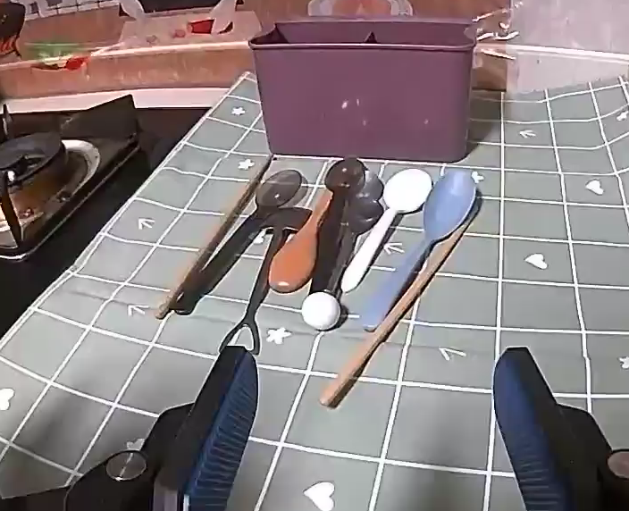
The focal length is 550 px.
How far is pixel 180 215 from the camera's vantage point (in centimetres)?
43.9

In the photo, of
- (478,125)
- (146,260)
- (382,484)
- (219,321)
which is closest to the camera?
(382,484)

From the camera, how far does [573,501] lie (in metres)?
0.068

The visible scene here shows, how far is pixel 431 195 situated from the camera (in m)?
0.401

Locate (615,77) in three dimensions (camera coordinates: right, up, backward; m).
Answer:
(0.322, 0.190, -0.507)

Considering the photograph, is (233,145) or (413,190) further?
(233,145)

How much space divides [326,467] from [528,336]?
135mm

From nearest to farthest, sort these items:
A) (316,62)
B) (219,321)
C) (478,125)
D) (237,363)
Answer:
(237,363) < (219,321) < (316,62) < (478,125)

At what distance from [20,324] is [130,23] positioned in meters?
0.476

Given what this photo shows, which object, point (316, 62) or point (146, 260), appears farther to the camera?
point (316, 62)

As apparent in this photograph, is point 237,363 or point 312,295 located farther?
point 312,295

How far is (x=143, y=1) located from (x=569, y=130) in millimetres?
536

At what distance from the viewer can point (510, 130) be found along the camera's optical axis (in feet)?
1.628

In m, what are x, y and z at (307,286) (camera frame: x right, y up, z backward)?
(-0.004, -0.020, -0.355)

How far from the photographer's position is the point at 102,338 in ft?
1.087

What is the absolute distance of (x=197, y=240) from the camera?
0.408m

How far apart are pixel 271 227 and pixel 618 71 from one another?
41.1 cm

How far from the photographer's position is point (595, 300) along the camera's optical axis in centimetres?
30.7

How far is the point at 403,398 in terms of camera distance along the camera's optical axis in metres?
0.274

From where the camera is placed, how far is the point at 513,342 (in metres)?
0.292

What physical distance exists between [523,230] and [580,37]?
0.287m

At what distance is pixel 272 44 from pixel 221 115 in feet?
0.369

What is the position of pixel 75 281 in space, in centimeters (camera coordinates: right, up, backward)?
(-17.6, -2.1, -37.7)
